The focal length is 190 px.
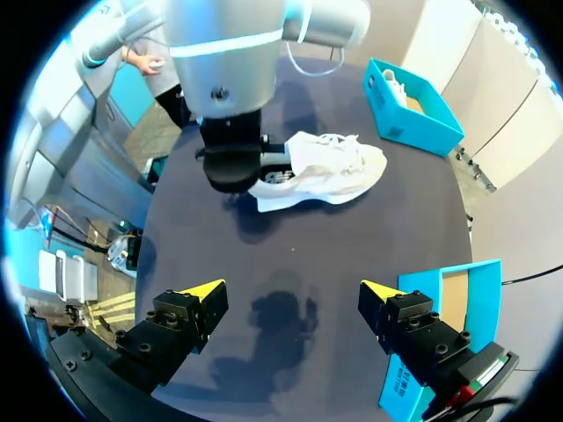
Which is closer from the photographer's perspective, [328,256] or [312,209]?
[328,256]

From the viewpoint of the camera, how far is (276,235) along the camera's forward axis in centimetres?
39.0

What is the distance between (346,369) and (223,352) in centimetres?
27.0

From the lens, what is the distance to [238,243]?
1.247 feet

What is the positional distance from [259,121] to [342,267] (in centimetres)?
31.6

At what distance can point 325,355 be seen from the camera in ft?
1.000

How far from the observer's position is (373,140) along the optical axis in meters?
0.494

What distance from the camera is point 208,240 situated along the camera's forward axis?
1.241 ft

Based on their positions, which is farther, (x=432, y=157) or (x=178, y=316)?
(x=432, y=157)

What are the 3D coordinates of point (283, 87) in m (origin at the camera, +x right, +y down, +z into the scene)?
(-0.037, -0.481, 0.571)

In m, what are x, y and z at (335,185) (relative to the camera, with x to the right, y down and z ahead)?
(0.080, -0.060, 0.344)

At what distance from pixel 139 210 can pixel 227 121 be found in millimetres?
784

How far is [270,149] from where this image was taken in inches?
10.53

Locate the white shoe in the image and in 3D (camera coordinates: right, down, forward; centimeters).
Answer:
[325, 170], at (5.8, -8.3, 32.4)

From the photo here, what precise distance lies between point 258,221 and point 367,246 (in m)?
0.247

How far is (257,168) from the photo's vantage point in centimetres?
20.0

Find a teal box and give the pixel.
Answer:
[413,109]

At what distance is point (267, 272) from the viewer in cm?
36.2

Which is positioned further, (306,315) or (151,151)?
(151,151)
